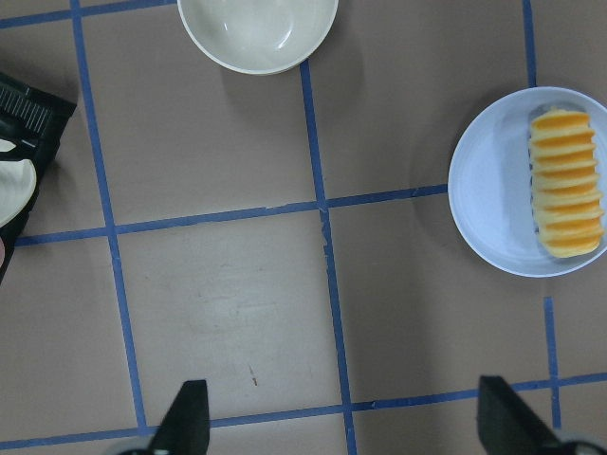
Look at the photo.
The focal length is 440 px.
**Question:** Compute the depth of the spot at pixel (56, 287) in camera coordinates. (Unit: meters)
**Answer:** 0.504 m.

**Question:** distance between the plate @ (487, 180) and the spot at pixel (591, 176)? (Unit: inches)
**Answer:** 3.8 in.

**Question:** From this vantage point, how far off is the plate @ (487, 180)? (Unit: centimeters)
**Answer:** 48.5 cm.

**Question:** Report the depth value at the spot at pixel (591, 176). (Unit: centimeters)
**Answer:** 44.4 cm.

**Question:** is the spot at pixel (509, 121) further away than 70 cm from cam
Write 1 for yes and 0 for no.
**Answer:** 0

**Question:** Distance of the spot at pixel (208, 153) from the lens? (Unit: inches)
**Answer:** 19.2 in.

